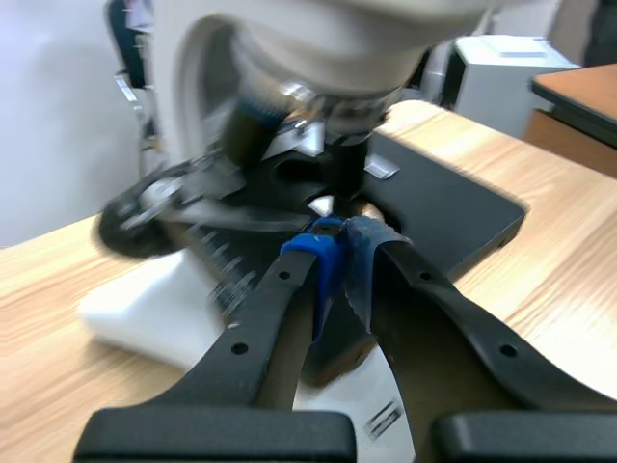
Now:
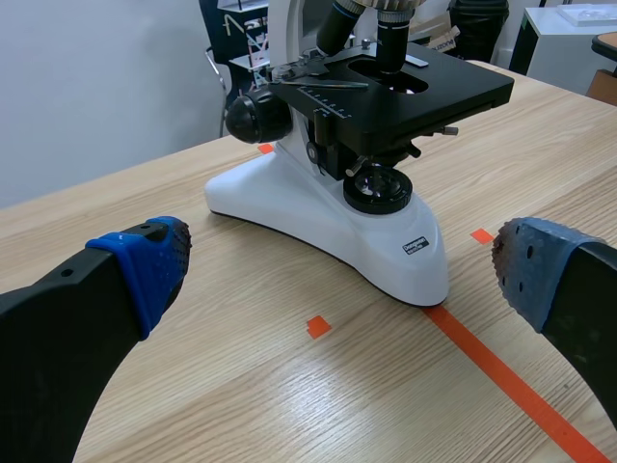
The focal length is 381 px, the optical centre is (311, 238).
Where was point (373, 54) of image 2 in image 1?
[312, 150]
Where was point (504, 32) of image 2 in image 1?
[433, 57]
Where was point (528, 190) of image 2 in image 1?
[500, 278]
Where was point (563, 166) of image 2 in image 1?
[532, 241]
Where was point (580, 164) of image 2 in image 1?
[549, 238]
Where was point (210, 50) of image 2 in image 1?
[122, 73]
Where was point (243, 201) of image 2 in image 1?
[132, 334]
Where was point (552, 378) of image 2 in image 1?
out of view
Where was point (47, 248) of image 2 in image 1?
out of view
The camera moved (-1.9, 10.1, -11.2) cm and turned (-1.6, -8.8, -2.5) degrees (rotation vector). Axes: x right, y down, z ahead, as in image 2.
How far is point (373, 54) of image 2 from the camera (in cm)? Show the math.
In image 1: (312, 150)
Lens distortion: small
With the camera's turn undone = (312, 150) rotated by (1.6, 8.8, 2.5) degrees = (375, 139)
Shift in y = 139 - 54 = 85 px
Pixels from centre = 139 - 238 = -99 px
Depth = (focal length * move down - pixels from centre * move ahead) / shift = (381 * 10.1 - (-99) * (-11.2)) / 85 = (3848.1 - 1108.8) / 85 = 2739.3 / 85 = 32.2 cm
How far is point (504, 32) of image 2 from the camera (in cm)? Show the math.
In image 1: (433, 57)
Lens distortion: small
With the camera's turn undone = (433, 57) rotated by (1.6, 8.8, 2.5) degrees = (513, 38)
Shift in x = 513 - 504 = 9 px, too small to triangulate
Depth by eye: about 220.0 cm
